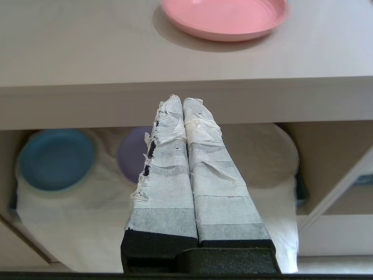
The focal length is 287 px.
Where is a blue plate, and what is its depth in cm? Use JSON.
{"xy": [56, 159], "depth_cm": 76.2}
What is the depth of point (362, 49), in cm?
40.5
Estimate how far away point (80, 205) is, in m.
0.704
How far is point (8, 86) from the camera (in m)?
0.366
